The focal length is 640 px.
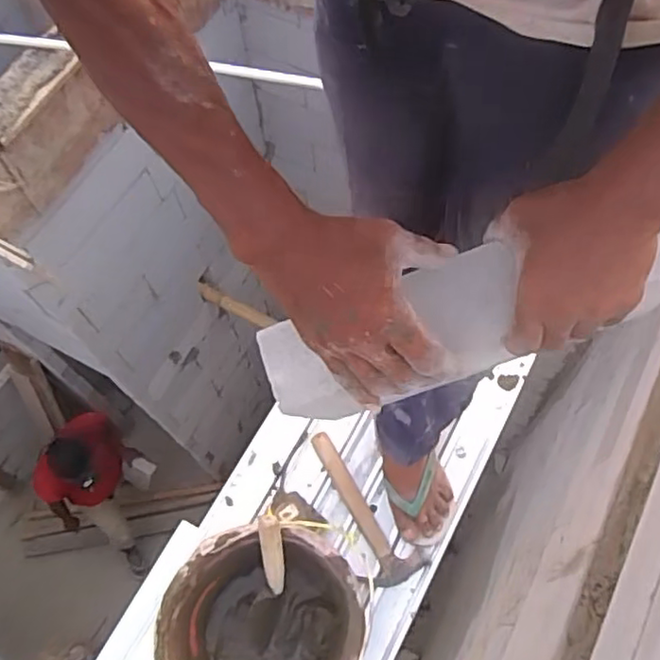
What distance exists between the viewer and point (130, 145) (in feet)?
7.097

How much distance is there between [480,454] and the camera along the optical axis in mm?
1151

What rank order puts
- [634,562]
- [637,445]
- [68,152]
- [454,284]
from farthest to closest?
[68,152]
[637,445]
[634,562]
[454,284]

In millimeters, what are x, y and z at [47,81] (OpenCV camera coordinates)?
(-735, -646, 1664)

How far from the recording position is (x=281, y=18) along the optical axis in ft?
7.001

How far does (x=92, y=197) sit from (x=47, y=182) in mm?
232

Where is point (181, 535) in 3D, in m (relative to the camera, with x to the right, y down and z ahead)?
(-0.268, 0.370, 1.152)

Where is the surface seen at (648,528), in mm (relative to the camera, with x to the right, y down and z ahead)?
(522, 325, 1048)

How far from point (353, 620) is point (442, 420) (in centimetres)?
30.9

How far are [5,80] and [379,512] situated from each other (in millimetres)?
1413

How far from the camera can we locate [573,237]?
436 mm

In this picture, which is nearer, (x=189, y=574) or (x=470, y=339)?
(x=470, y=339)

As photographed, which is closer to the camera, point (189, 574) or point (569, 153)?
point (569, 153)

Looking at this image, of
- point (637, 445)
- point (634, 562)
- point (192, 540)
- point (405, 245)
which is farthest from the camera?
point (637, 445)

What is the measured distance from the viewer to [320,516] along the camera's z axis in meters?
1.095

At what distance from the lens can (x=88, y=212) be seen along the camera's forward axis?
205.9 centimetres

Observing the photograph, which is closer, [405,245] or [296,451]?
[405,245]

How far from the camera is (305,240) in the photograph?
42.7 cm

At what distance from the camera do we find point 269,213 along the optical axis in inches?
16.58

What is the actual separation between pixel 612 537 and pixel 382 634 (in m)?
0.485

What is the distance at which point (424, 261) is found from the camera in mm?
467

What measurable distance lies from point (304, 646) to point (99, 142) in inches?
62.82

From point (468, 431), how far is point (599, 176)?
793 mm
